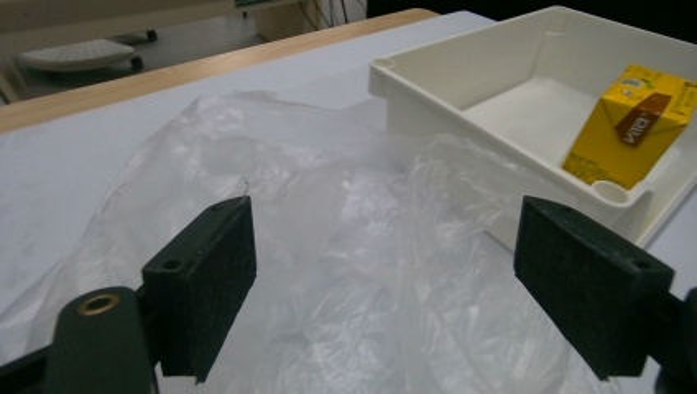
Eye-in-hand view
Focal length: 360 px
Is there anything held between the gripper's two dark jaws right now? No, nothing is gripped
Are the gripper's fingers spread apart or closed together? The gripper's fingers are spread wide apart.
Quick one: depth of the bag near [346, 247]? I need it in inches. 9 inches, roughly.
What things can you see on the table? A clear plastic bag, and a white bin with a yellow drink carton inside
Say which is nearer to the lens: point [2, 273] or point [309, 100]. Going with point [2, 273].
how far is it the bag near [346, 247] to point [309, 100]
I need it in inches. The distance is about 8 inches.
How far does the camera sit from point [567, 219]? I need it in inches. Approximately 3 inches.
